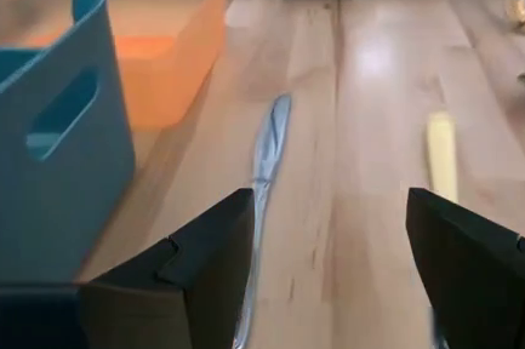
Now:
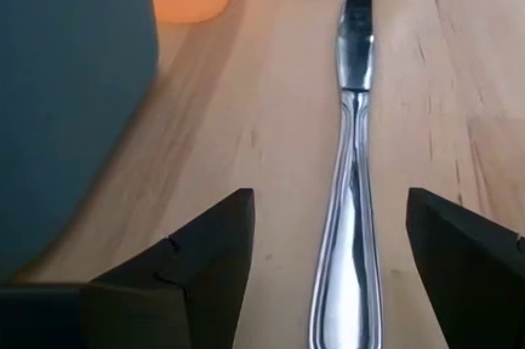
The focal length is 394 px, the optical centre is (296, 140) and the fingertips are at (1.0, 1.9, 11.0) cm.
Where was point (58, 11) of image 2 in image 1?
[74, 159]
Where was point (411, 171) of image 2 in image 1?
[288, 236]
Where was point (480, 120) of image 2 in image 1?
[342, 197]
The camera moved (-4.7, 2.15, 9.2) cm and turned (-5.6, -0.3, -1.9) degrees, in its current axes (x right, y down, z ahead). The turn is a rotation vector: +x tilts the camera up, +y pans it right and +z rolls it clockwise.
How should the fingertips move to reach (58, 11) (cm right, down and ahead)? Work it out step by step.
Same point in image 1: (74, 159)
Lens distortion: small
With the camera's turn undone = (74, 159) rotated by (5.6, 0.3, 1.9) degrees = (77, 113)
Disparity in y = 113 - 11 = 102 px
Pixels from centre = 113 - 140 = -27 px
Depth = (focal length * move down - pixels from centre * move ahead) / disparity = (394 * 2.15 - (-27) * 9.2) / 102 = (847.1 - (-248.4)) / 102 = 1095.5 / 102 = 10.7 cm
Right of the camera = (x - centre x) * depth / focal length = (58 - 296) * 10.7 / 394 = -6.5 cm
Down from the camera = (y - centre y) * depth / focal length = (11 - 140) * 10.7 / 394 = -3.5 cm
Offset = (right, down, depth) - fingertips = (-6.5, -3.5, 10.7) - (1.0, 1.9, 11.0) = (-7.5, -5.4, -0.3) cm
Between the fingers? no
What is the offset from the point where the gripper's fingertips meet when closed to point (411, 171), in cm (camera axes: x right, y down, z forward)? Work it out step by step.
Same point in image 1: (288, 236)
Lens distortion: small
With the camera's turn undone = (288, 236) rotated by (5.6, 0.3, 1.9) degrees = (288, 196)
Disparity in x = 288 - 411 = -123 px
Pixels from centre = 288 - 296 = -8 px
Depth = (focal length * move right - pixels from centre * move ahead) / disparity = (394 * (-4.7) - (-8) * 9.2) / (-123) = (-1851.8 - (-73.6)) / (-123) = -1778.2 / (-123) = 14.5 cm
Right of the camera = (x - centre x) * depth / focal length = (411 - 296) * 14.5 / 394 = 4.2 cm
Down from the camera = (y - centre y) * depth / focal length = (171 - 140) * 14.5 / 394 = 1.1 cm
Offset = (right, down, depth) - fingertips = (4.2, 1.1, 14.5) - (1.0, 1.9, 11.0) = (3.2, -0.8, 3.5) cm
Between the fingers? no
